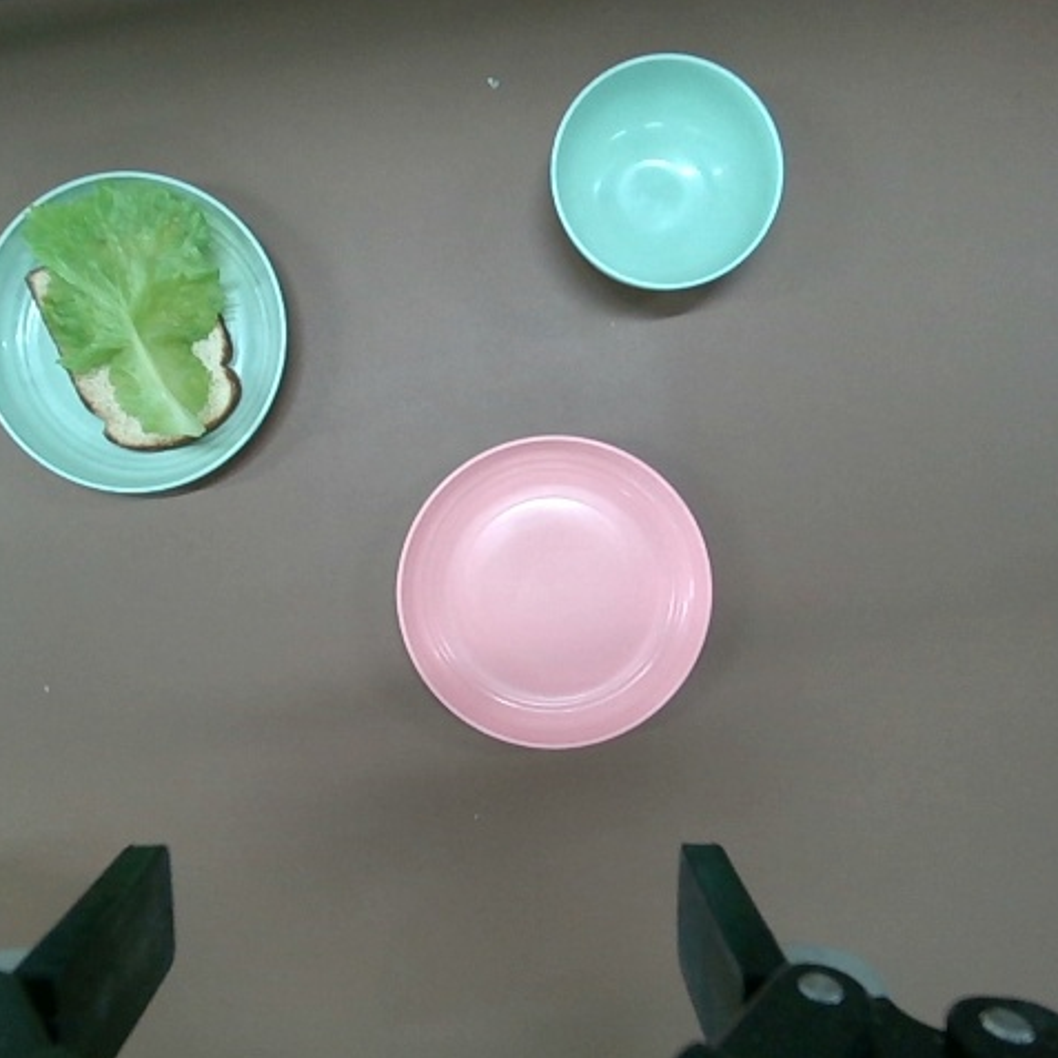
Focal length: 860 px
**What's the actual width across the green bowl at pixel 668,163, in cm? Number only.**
13.5

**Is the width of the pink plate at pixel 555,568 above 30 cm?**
no

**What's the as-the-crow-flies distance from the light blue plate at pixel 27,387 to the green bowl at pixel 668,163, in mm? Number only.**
431

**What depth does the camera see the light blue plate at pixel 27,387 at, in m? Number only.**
0.548

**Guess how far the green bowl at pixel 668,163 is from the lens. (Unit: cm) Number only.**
53.4

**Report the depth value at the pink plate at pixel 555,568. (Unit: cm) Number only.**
56.0

